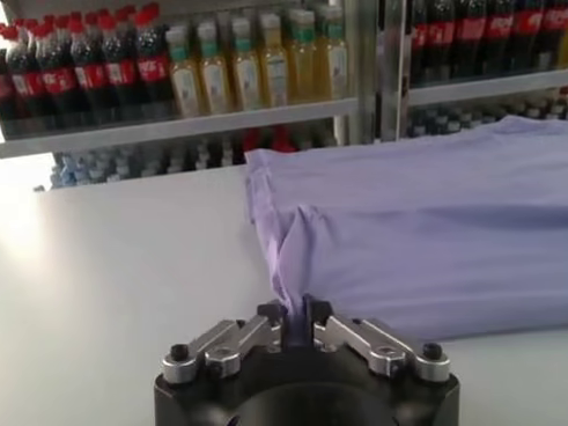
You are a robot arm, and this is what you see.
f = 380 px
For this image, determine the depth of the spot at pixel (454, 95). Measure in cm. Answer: About 96.2 centimetres.
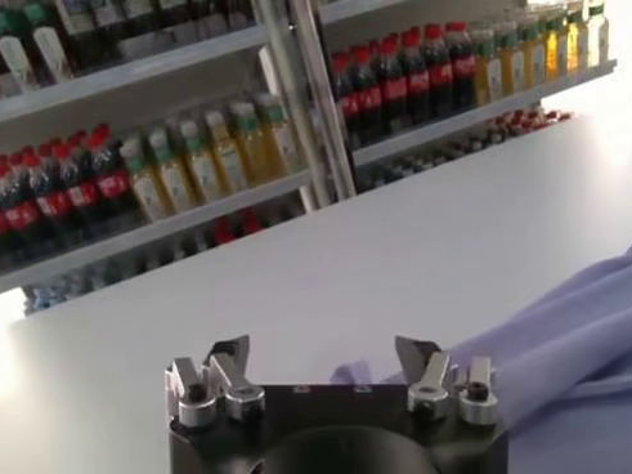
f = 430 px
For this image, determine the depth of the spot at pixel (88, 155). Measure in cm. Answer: About 96.7 centimetres.
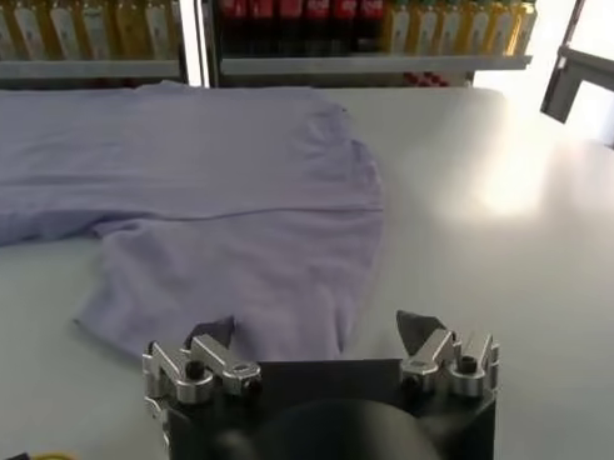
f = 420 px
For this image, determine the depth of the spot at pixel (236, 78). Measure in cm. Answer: About 127.0 centimetres.
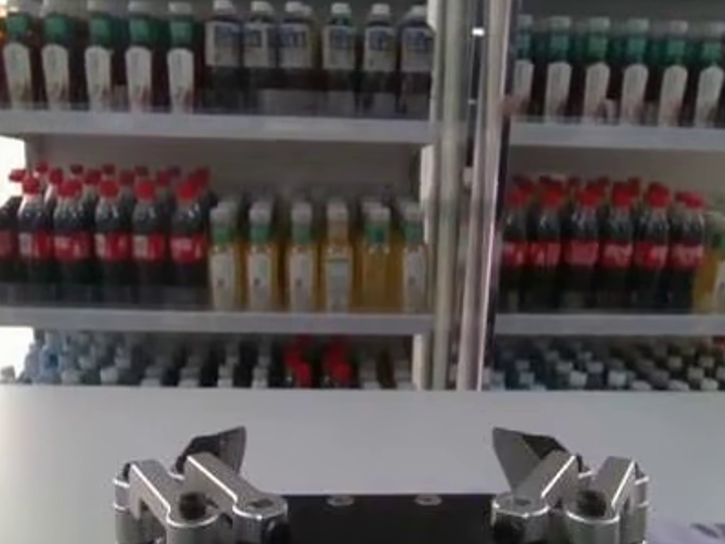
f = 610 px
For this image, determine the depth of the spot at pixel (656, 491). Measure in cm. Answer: About 46.7 centimetres.
